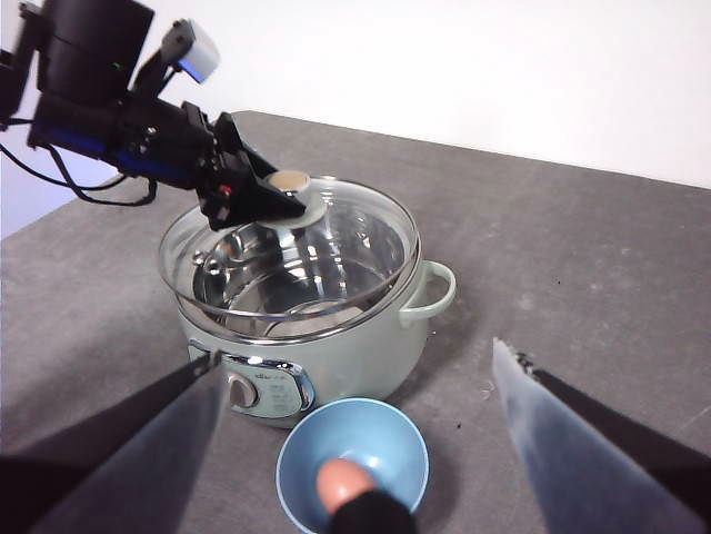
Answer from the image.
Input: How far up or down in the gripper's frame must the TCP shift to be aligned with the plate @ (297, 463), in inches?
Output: down: 9 inches
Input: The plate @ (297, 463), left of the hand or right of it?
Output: left
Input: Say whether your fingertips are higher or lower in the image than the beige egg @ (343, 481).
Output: higher
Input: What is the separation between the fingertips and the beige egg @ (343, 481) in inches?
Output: ~12 inches
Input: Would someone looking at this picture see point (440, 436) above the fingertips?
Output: no
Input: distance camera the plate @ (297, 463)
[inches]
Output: ~16 inches
